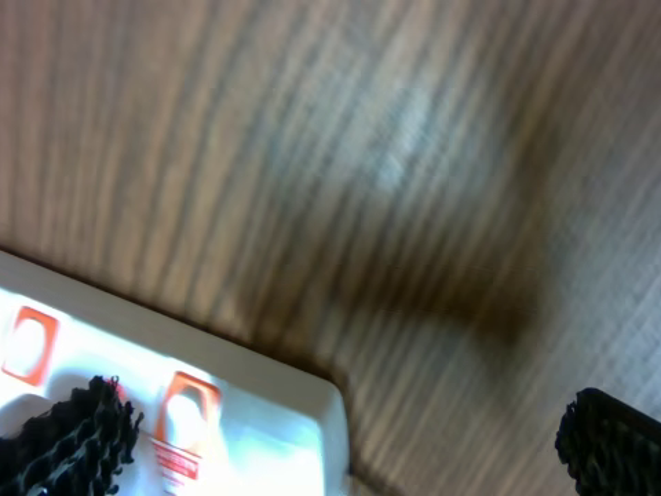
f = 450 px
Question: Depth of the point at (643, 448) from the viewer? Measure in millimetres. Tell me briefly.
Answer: The range from the camera to the point at (643, 448) is 70 mm.

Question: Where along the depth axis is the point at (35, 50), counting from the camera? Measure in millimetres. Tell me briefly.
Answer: Looking through the camera, the point at (35, 50) is about 138 mm away.

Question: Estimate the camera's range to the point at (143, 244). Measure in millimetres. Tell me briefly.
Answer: From the viewpoint of this photo, the point at (143, 244) is 146 mm away.

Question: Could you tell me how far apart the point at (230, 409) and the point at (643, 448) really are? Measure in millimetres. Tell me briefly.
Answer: The real-world distance between the point at (230, 409) and the point at (643, 448) is approximately 95 mm.

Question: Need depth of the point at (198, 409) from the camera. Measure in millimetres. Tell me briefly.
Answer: Along the camera's viewing axis, the point at (198, 409) is 125 mm out.

